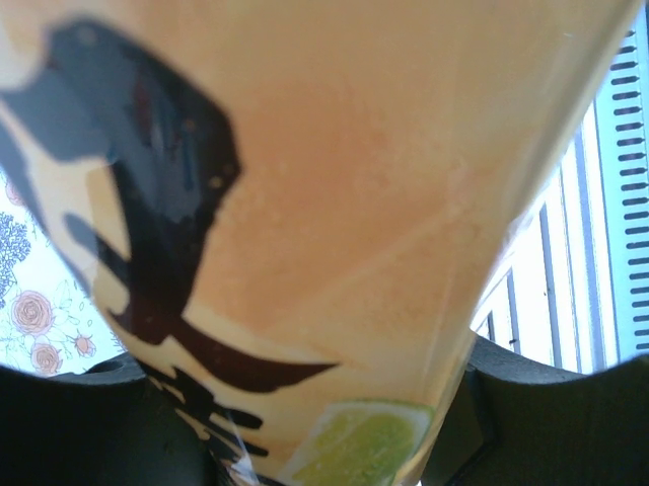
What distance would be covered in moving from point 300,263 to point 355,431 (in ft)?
0.12

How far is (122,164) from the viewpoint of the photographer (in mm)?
48

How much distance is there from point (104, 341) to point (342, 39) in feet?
1.19

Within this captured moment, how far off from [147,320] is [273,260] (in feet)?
0.07

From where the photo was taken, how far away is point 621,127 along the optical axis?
0.950ft

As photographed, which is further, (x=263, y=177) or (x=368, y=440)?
(x=368, y=440)

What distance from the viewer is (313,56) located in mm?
43

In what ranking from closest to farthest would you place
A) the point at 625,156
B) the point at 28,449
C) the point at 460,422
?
the point at 28,449 → the point at 460,422 → the point at 625,156

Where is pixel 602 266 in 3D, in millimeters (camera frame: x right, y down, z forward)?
(213, 17, 297)

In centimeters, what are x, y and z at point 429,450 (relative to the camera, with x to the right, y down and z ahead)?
(2.3, 4.3, 8.2)

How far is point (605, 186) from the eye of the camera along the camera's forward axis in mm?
293

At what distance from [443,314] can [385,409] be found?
0.02m

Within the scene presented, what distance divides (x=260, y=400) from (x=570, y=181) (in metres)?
0.31

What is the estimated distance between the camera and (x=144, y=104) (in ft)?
0.15

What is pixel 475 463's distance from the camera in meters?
0.07

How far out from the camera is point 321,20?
0.04 m

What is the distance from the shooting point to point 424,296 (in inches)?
2.25

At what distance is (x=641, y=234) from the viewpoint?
0.29m

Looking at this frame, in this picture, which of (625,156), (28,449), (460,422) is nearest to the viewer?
(28,449)

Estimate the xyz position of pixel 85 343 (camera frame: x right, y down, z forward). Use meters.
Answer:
(-0.202, 0.086, 0.338)

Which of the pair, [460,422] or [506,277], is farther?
[506,277]

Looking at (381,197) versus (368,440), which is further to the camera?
(368,440)
